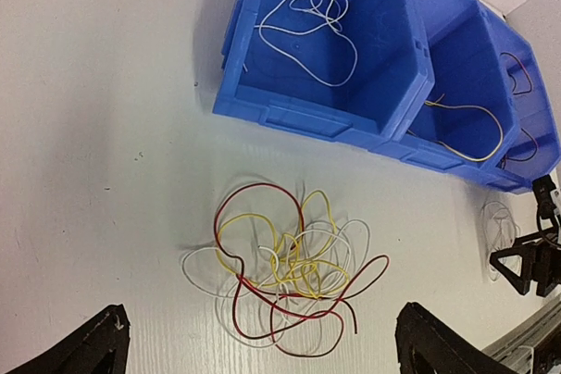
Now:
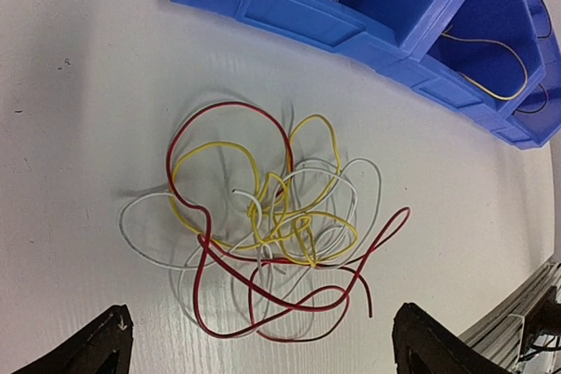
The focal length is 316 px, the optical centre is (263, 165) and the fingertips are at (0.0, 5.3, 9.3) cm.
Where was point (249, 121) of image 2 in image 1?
[272, 196]
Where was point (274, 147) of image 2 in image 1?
[291, 213]
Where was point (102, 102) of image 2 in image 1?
[167, 184]
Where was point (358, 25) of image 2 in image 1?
[347, 123]
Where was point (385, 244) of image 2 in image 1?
[376, 284]
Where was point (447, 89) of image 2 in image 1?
[430, 157]
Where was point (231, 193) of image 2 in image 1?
[258, 248]
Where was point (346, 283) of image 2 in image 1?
[343, 312]
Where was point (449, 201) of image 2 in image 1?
[438, 248]
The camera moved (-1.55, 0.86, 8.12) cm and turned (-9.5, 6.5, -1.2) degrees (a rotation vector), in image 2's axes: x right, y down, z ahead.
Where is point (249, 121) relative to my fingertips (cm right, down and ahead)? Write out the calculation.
In image 1: (272, 196)
Lens distortion: small
Corrected for the turn = (272, 196) rotated by (9.5, -6.5, 1.2) degrees = (236, 143)
Shift in y = 143 − 121 = 22 px
Pixels from centre = 143 − 165 = -22 px
Depth = (focal length × move down − pixels from centre × move ahead) ÷ shift = (316 × 0.86 − (-22) × 8.12) ÷ 22 = (271.76 − (-178.64)) ÷ 22 = 450.4 ÷ 22 = 20.5 cm
Right of the camera = (x − centre x) × depth ÷ focal length = (249 − 263) × 20.5 ÷ 316 = -0.9 cm
Down from the camera = (y − centre y) × depth ÷ focal length = (121 − 165) × 20.5 ÷ 316 = -2.9 cm
From the fingertips = (right, down, depth) − fingertips = (-0.9, -2.9, 20.5) − (0.0, 5.3, 9.3) = (-0.9, -8.2, 11.2) cm
Between the fingers? no
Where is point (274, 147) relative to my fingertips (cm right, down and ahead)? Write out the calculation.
In image 1: (291, 213)
Lens distortion: small
Corrected for the turn = (291, 213) rotated by (9.5, -6.5, 1.2) degrees = (254, 160)
Shift in x = 254 − 274 = -20 px
Pixels from centre = 254 − 263 = -9 px
Depth = (focal length × move right − pixels from centre × move ahead) ÷ shift = (316 × (-1.55) − (-9) × 8.12) ÷ (-20) = (-489.8 − (-73.08)) ÷ (-20) = -416.72 ÷ (-20) = 20.8 cm
Right of the camera = (x − centre x) × depth ÷ focal length = (274 − 263) × 20.8 ÷ 316 = 0.7 cm
Down from the camera = (y − centre y) × depth ÷ focal length = (147 − 165) × 20.8 ÷ 316 = -1.2 cm
From the fingertips = (right, down, depth) − fingertips = (0.7, -1.2, 20.8) − (0.0, 5.3, 9.3) = (0.7, -6.5, 11.5) cm
Between the fingers? no
